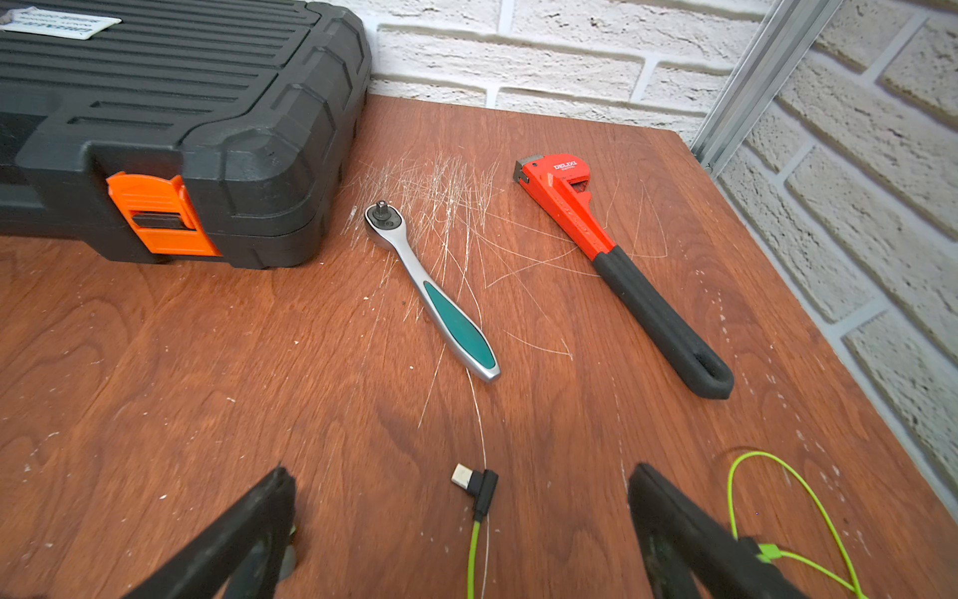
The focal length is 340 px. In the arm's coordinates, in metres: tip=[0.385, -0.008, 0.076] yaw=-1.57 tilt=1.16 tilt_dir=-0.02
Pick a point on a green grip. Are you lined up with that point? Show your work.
Green grip: at (430, 290)
Spot straight below the gripper: (454, 524)
Error right in the image ≈ -0.019 m
Error up in the image ≈ 0.114 m
Image right, in the arm's axes = (cos(yaw), sin(yaw)) = (cos(-1.57), sin(-1.57)) = (0.001, -1.000)
Image up, in the arm's axes = (-sin(yaw), cos(yaw)) = (1.000, 0.001)
Move = error right × image right + error up × image up = -0.019 × (0.001, -1.000) + 0.114 × (1.000, 0.001) = (0.114, 0.019) m
Target = tip + move = (0.385, -0.008) + (0.114, 0.019) = (0.499, 0.011) m
Distance to move = √(0.114² + 0.019²) = 0.116 m
Lined up (within 0.02 m)? 0.116 ≥ 0.02, so no
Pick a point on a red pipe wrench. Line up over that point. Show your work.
Red pipe wrench: at (622, 269)
Spot straight below the gripper: (454, 524)
Error right in the image ≈ 0.114 m
Error up in the image ≈ 0.145 m
Image right, in the arm's axes = (cos(yaw), sin(yaw)) = (cos(-1.57), sin(-1.57)) = (0.001, -1.000)
Image up, in the arm's axes = (-sin(yaw), cos(yaw)) = (1.000, 0.001)
Move = error right × image right + error up × image up = 0.114 × (0.001, -1.000) + 0.145 × (1.000, 0.001) = (0.145, -0.114) m
Target = tip + move = (0.385, -0.008) + (0.145, -0.114) = (0.530, -0.122) m
Distance to move = √(0.145² + (-0.114)²) = 0.184 m
Lined up before the move (within 0.02 m)? 0.184 ≥ 0.02, so no
